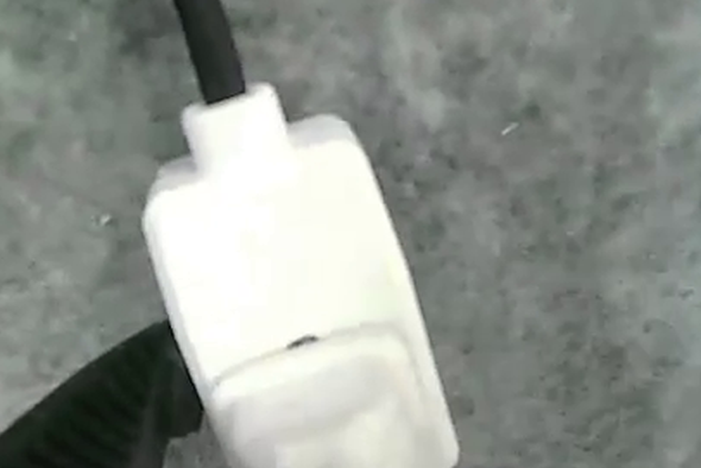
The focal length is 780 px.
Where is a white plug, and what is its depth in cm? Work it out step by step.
Location: (282, 273)
Opposite edges: (199, 390), (420, 316)
Apparent size = √((420 − 199)² + (390 − 316)²) = 233 px
Physical size ≈ 3.0 cm
Depth = focal length × physical size / apparent size = 780 × 3.0 / 233 = 10.0 cm
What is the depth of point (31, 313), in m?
0.108
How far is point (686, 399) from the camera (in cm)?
12.6
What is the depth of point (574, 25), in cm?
10.0
